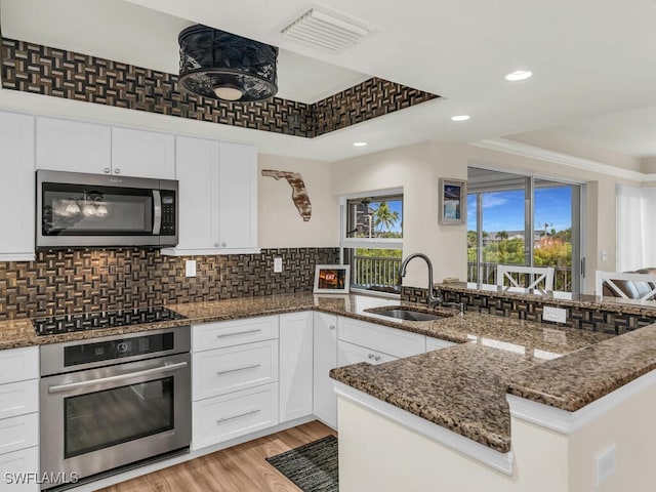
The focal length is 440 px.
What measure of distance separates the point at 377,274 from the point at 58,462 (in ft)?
8.69

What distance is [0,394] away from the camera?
6.98 feet

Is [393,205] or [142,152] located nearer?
[142,152]

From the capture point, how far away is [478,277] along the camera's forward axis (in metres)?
4.38

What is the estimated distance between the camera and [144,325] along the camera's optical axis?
2541 mm

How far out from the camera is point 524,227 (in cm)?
460

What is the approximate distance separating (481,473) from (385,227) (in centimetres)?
296

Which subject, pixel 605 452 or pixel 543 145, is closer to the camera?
pixel 605 452

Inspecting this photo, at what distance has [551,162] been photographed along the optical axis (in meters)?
4.55

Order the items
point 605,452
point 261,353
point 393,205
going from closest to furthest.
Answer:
point 605,452 < point 261,353 < point 393,205

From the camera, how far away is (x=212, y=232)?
10.3ft

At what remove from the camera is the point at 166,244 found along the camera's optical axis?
2.89 metres

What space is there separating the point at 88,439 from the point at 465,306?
241 cm

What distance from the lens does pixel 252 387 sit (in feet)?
9.71

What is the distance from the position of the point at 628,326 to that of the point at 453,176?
1619mm

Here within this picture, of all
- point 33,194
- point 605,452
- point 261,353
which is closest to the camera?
point 605,452

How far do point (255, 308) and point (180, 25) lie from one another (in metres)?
1.81

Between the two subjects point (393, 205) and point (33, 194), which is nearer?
point (33, 194)

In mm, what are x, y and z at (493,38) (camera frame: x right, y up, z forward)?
(635, 797, 1686)

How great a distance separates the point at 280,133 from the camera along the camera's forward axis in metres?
3.16

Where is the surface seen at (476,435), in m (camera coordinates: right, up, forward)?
(0.34, -0.44, 1.02)

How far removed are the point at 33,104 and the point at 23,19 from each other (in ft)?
1.51

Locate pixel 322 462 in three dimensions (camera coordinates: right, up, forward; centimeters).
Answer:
(-3, -134, 272)
